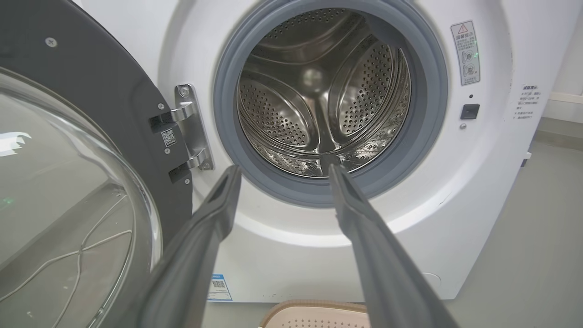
Prompt: In this picture, how far from the camera is the spot at (x=465, y=69)? A rough figure will do.
Response: 0.30 meters

Prompt: Distance of the spot at (x=163, y=216) from the lens? A rough figure will do.
Response: 0.30 meters

Prompt: The spot at (x=148, y=122) or the spot at (x=192, y=164), farther from camera?
Response: The spot at (x=192, y=164)

